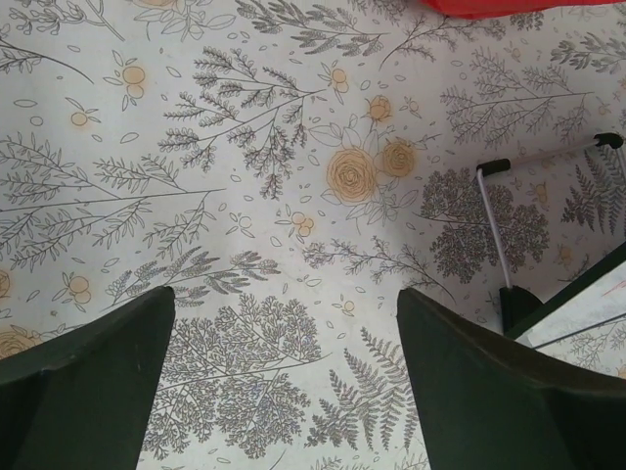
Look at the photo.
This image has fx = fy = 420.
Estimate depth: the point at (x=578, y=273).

37.9 cm, roughly.

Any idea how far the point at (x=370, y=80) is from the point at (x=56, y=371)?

Close to 28.8 cm.

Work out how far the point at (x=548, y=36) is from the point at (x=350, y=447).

I get 37.7 cm.

